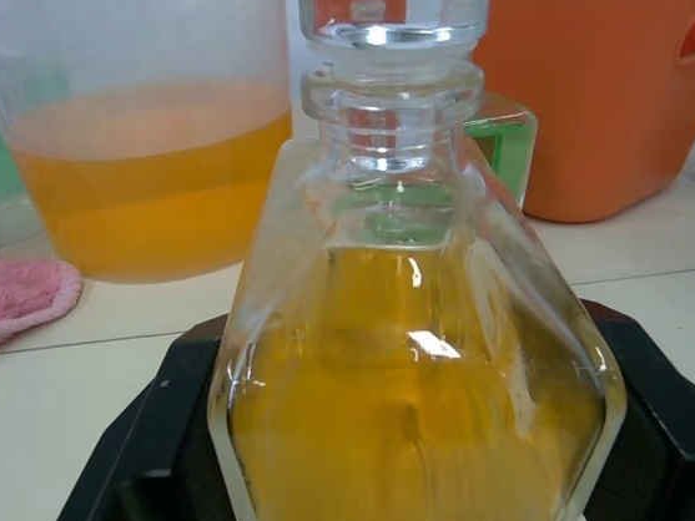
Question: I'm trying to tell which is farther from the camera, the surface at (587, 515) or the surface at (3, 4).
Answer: The surface at (3, 4)

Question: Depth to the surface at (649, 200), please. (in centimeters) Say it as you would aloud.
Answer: Thirty-five centimetres

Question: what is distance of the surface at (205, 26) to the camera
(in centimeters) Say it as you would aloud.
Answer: Twenty-three centimetres

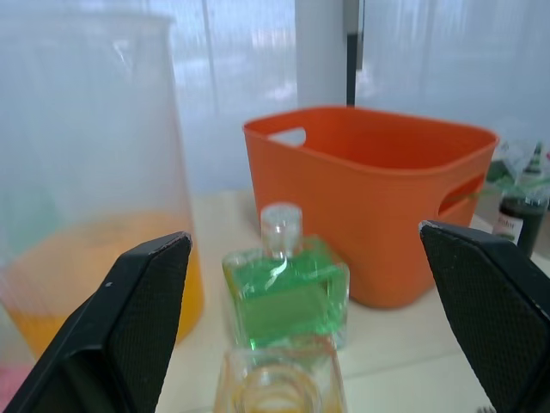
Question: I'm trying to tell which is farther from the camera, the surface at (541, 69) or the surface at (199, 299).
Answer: The surface at (541, 69)

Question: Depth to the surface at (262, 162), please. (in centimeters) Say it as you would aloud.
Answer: Thirty-five centimetres

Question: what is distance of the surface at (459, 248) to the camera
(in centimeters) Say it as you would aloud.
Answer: Eight centimetres

